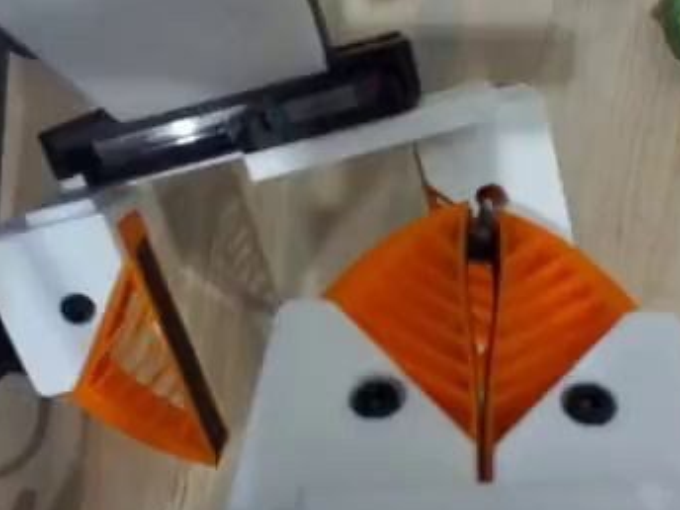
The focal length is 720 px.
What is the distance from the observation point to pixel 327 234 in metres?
0.41

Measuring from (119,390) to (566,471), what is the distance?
0.18 m

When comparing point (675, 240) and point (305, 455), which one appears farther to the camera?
point (675, 240)

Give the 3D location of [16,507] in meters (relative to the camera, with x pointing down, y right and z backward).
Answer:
(0.146, -0.185, -0.468)

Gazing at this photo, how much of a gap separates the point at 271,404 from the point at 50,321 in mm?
135

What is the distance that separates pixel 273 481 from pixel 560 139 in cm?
31.7

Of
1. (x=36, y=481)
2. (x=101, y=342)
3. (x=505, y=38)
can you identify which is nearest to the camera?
(x=101, y=342)

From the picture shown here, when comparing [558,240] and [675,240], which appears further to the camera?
[675,240]

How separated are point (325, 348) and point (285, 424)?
0.02 m

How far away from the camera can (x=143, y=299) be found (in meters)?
0.24

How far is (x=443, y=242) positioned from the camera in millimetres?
161

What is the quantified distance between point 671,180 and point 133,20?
326mm

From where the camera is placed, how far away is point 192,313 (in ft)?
1.39

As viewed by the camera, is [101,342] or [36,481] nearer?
[101,342]

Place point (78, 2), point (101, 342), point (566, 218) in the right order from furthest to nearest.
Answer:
point (101, 342)
point (566, 218)
point (78, 2)

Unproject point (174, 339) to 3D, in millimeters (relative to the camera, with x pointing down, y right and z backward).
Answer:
(27, -53, -253)

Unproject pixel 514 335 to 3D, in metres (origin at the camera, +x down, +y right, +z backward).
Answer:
(0.015, 0.033, -0.136)

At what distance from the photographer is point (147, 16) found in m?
0.15

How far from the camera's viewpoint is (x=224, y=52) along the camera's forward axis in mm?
173

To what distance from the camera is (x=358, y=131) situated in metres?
0.20

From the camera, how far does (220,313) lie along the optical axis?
0.42 m

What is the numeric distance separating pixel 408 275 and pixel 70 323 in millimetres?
129

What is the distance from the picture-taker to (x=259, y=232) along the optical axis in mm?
409
